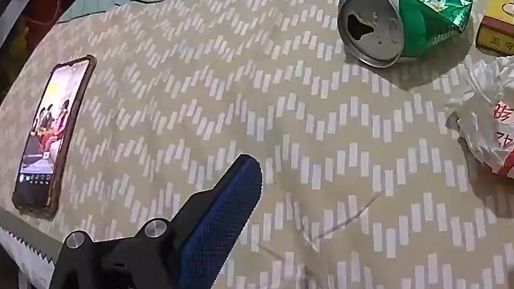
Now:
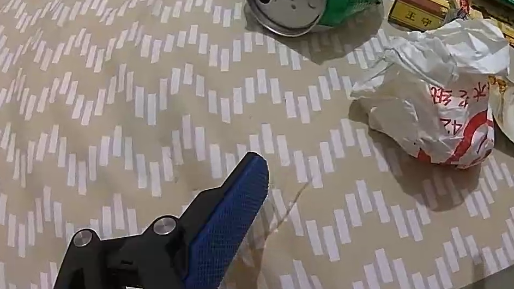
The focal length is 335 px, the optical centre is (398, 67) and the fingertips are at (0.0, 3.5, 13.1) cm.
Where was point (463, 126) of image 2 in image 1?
out of view
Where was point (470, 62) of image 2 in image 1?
out of view
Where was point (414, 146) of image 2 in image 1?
[478, 157]
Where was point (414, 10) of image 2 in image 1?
[497, 35]
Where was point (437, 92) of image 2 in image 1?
[499, 109]
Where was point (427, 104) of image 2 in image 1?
[488, 118]
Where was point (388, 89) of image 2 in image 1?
[464, 109]
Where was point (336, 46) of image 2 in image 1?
[424, 74]
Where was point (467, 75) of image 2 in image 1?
out of view
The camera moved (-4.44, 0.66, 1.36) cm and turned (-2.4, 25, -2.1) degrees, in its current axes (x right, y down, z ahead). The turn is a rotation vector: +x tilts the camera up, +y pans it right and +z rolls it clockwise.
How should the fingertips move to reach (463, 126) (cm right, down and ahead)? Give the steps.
Match in image 1: out of view, so can't triangulate
Depth ≈ 14.3 cm
Right of the camera = (x - centre x) * depth / focal length = (463 - 398) * 14.3 / 335 = 2.8 cm
Down from the camera = (y - centre y) * depth / focal length = (126 - 67) * 14.3 / 335 = 2.5 cm
From the fingertips = (right, down, depth) - fingertips = (2.8, 2.5, 14.3) - (0.0, 3.5, 13.1) = (2.8, -1.0, 1.2) cm
Between the fingers? maybe
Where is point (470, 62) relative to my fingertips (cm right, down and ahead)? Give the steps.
Match in image 1: out of view, so can't triangulate
Depth ≈ 13.9 cm
Right of the camera = (x - centre x) * depth / focal length = (470 - 398) * 13.9 / 335 = 3.0 cm
Down from the camera = (y - centre y) * depth / focal length = (62 - 67) * 13.9 / 335 = -0.2 cm
From the fingertips = (right, down, depth) - fingertips = (3.0, -0.2, 13.9) - (0.0, 3.5, 13.1) = (3.0, -3.7, 0.8) cm
Between the fingers? no
